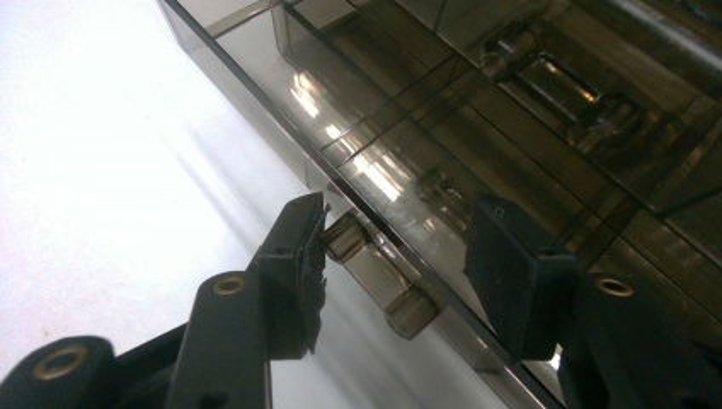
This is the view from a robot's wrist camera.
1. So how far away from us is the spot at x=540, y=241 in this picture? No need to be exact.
7 centimeters.
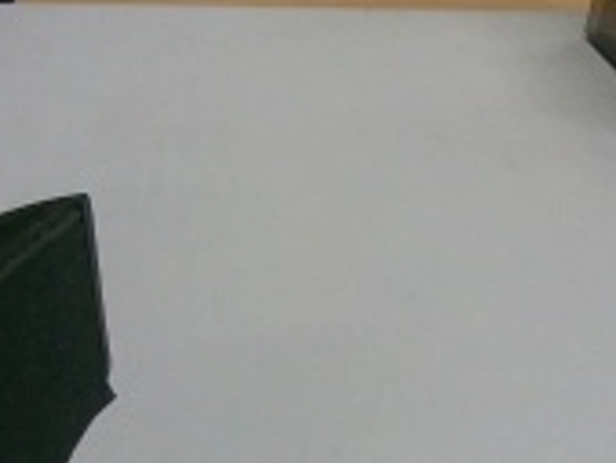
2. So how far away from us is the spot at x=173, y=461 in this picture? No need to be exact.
21 centimeters.
